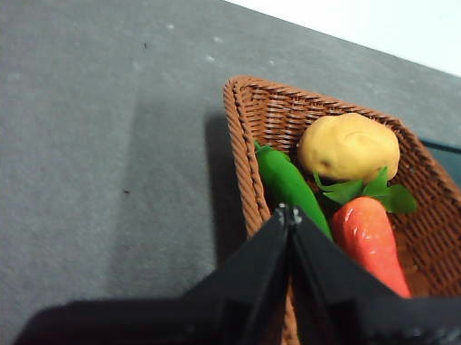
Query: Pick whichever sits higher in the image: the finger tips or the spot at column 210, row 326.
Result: the finger tips
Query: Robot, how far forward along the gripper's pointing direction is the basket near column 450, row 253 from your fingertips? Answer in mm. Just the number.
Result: 148
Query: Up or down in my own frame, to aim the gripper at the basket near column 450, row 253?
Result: down
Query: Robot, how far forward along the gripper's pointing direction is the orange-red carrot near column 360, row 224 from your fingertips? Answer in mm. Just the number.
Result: 127
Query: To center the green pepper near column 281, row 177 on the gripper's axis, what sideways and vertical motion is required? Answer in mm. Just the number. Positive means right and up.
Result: [-6, -61]
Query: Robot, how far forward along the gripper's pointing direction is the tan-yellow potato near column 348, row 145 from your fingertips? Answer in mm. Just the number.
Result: 202
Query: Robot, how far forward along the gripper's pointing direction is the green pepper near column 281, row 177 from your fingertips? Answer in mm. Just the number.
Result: 156
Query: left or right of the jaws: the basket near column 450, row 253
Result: right
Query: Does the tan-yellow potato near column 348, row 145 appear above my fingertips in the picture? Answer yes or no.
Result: yes
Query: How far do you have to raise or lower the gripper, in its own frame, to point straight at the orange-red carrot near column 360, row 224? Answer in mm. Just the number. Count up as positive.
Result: -83
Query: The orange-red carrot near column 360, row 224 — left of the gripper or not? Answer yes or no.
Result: no
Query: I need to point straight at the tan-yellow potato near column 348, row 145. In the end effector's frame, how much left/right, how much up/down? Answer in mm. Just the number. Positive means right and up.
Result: [49, -55]
